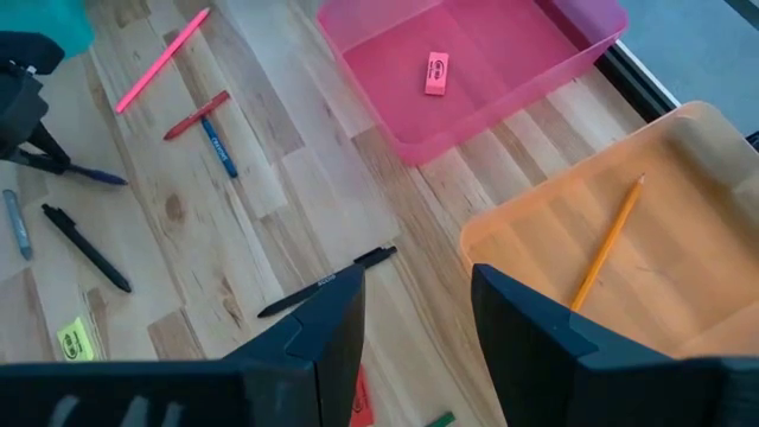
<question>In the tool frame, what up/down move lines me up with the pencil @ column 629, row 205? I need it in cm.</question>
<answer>For the arm to point straight at the pencil @ column 629, row 205, its up/down shift in the gripper's frame is 6.6 centimeters down.</answer>
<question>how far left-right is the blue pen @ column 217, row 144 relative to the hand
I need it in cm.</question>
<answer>My estimate is 19.5 centimeters to the left.</answer>
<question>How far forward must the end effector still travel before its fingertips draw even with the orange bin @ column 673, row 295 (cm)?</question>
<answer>20.6 centimeters.</answer>
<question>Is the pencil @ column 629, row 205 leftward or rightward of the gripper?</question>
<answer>From what I can see, right.</answer>
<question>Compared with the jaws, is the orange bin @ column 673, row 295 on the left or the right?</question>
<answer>The answer is right.</answer>
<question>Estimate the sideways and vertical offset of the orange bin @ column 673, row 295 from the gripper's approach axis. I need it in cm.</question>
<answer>You'd move 25.2 centimeters to the right and 13.7 centimeters down.</answer>
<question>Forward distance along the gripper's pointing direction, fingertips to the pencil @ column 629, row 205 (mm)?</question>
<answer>I'd say 253 millimeters.</answer>
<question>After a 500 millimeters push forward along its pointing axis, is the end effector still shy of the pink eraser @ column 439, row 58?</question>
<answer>No</answer>
